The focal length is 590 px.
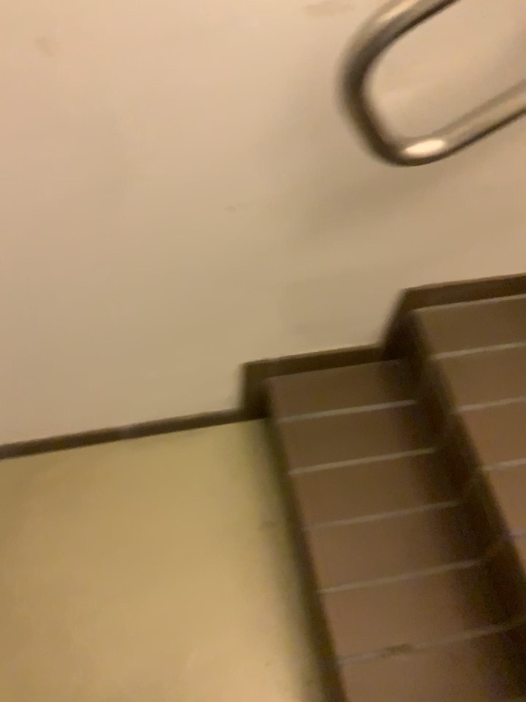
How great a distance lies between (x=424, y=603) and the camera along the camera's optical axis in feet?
3.24

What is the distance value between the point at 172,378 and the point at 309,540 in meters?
0.40

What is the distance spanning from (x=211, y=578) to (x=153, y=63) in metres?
0.93

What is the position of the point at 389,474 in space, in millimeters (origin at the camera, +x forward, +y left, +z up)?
(1107, -239, -245)

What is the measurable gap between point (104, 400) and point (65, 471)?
214mm

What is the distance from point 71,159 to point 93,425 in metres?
0.68

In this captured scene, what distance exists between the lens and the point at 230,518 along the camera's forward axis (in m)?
1.23

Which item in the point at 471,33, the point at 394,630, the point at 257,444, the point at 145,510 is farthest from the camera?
the point at 257,444

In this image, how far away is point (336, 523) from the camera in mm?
1053

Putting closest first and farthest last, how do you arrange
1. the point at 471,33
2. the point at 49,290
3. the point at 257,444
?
the point at 471,33 < the point at 49,290 < the point at 257,444

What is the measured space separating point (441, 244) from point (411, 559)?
55cm

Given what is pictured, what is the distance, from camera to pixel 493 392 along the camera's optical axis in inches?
39.3

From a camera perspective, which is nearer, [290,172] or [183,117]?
[183,117]

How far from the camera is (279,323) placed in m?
1.08

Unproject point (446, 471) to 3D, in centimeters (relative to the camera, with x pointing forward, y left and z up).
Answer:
(107, -33, -23)

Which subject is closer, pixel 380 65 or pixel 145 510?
pixel 380 65

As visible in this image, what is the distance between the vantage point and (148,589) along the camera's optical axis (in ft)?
3.74

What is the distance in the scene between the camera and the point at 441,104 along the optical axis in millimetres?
729

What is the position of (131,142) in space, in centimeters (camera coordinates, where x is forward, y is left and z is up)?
(69, 15, 24)

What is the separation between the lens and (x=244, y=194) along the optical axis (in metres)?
0.80

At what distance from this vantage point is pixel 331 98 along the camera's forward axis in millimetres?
689

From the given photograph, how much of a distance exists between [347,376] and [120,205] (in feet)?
2.06

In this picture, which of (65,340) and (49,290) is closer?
(49,290)
